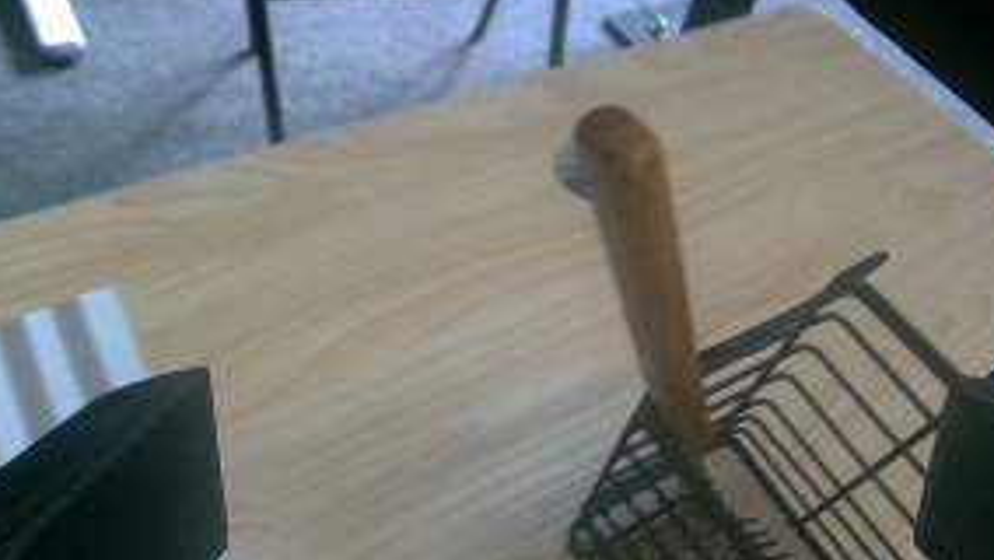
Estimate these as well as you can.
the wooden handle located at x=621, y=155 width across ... 12 millimeters
